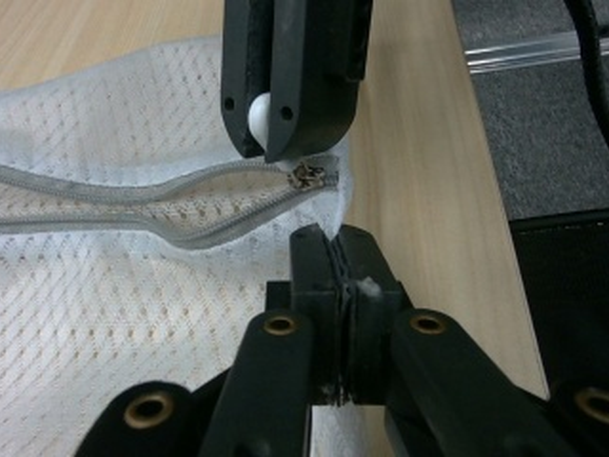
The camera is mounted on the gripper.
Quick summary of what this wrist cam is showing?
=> Black gripper fingers and another black tool are next to a white mesh fabric item with a grey zipper, lying on a light wood-look table.
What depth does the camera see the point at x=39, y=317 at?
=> Approx. 13.7 cm.
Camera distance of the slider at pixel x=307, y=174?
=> Approx. 13.4 cm.
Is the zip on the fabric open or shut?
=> Mostly open
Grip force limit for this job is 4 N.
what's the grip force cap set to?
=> 4 N
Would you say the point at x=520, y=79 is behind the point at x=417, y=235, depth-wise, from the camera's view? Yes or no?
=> Yes.
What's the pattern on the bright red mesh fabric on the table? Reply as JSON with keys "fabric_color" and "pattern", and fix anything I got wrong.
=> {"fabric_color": "white, not red", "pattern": "rows of small holes"}
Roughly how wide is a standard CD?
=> A standard CD is about 12 cm across.
